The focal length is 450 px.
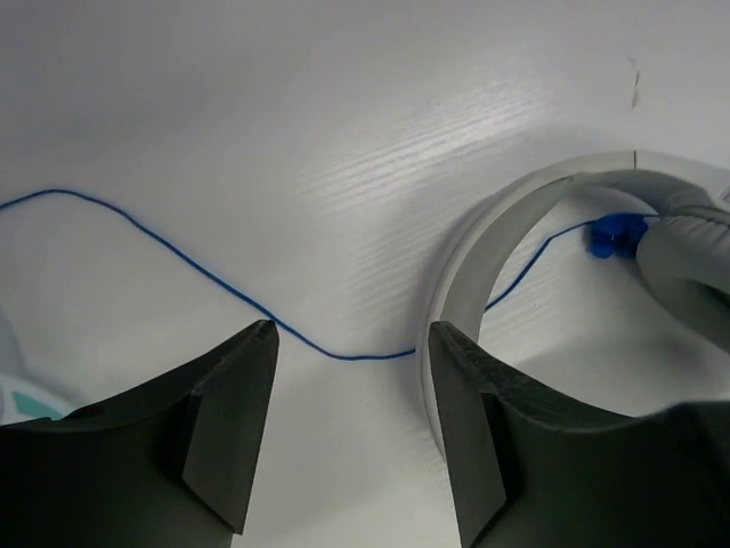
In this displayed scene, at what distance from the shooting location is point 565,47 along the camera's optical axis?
0.23m

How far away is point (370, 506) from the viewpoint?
0.24 meters

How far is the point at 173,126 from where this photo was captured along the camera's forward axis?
0.694ft

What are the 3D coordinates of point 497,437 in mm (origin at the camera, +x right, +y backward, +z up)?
(21, -73, -26)

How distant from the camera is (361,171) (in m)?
0.22

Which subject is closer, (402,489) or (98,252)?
(98,252)

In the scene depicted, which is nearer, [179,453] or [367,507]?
[179,453]

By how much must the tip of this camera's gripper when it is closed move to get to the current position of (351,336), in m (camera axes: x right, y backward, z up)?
(-0.003, -0.079, -0.012)

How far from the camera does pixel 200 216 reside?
0.709ft

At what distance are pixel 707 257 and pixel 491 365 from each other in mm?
133

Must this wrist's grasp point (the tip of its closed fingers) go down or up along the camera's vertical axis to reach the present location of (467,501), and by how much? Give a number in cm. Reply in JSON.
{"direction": "down", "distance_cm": 3.2}

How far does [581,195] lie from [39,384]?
28.9 cm

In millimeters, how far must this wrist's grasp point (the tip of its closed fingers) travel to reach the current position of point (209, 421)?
67

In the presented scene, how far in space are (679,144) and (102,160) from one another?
0.970 ft

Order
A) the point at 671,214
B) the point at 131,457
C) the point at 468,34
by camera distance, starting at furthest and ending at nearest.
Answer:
the point at 468,34, the point at 671,214, the point at 131,457

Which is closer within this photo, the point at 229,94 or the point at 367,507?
the point at 229,94

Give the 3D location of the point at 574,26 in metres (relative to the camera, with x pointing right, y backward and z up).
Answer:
(0.106, -0.227, 0.130)

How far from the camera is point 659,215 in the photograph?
0.716 feet

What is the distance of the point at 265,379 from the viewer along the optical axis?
13.7cm

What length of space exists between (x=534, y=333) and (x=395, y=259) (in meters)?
0.09

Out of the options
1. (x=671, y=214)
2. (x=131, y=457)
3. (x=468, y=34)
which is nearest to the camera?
(x=131, y=457)

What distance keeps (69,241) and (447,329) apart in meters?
0.19

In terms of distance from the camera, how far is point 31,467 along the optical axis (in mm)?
47

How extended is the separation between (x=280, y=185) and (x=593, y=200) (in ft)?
0.54

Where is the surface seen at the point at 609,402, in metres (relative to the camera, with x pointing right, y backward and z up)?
(0.134, -0.246, -0.068)

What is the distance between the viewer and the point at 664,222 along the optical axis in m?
0.19

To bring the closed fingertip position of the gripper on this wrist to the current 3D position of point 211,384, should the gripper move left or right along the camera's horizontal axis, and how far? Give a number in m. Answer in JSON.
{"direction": "left", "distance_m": 0.027}
